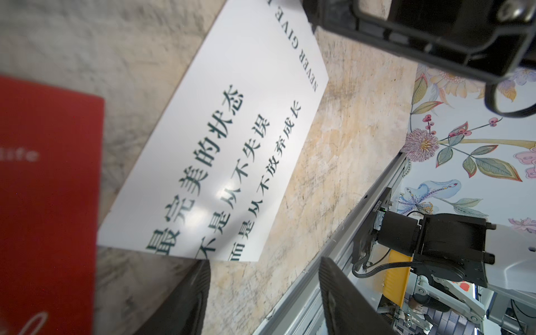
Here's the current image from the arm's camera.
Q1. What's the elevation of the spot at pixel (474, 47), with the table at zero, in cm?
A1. about 8.1 cm

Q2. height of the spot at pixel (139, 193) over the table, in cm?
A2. about 0.0 cm

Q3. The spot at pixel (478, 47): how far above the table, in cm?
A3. about 8.2 cm

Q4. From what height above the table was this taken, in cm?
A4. about 7.9 cm

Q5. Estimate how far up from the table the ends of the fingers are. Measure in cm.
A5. about 2.5 cm

